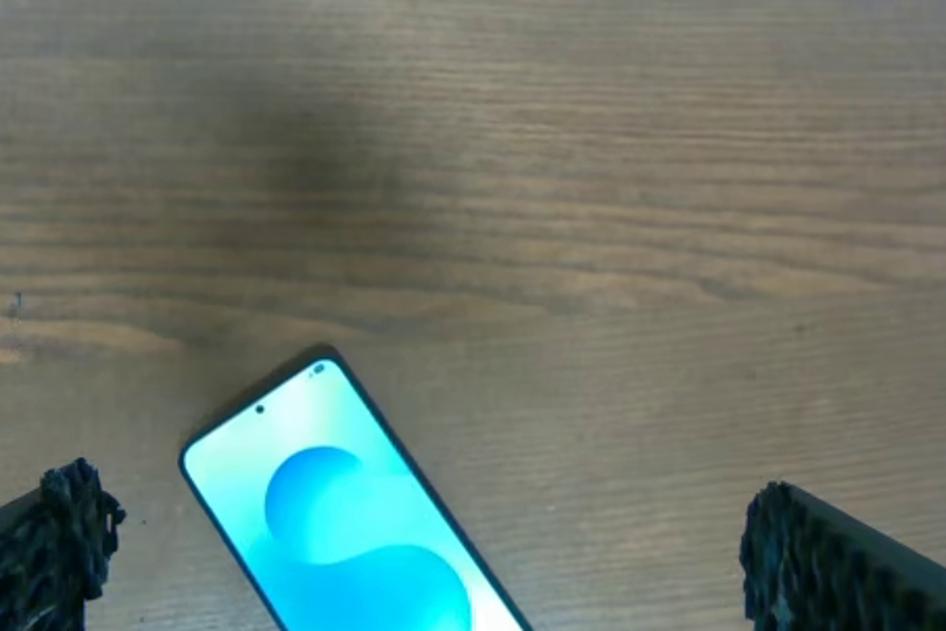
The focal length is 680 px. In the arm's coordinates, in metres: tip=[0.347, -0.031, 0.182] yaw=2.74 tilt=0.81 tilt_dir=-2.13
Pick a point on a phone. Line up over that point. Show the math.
Phone: at (356, 546)
Where the gripper would land: (350, 521)
Error right in the picture ≈ 0.003 m
Error up in the picture ≈ -0.010 m
Picture right, in the arm's axes = (cos(yaw), sin(yaw)) = (cos(2.74), sin(2.74)) = (-0.920, 0.391)
Picture up, in the arm's axes = (-sin(yaw), cos(yaw)) = (-0.391, -0.920)
Move = error right × picture right + error up × picture up = 0.003 × (-0.920, 0.391) + (-0.010) × (-0.391, -0.920) = (0.001, 0.010) m
New position = tip + move = (0.347, -0.031) + (0.001, 0.010) = (0.348, -0.021) m
Length of the move = √(0.001² + 0.010²) = 0.010 m
Lined up before the move (within 0.02 m)? 0.010 < 0.02, so yes
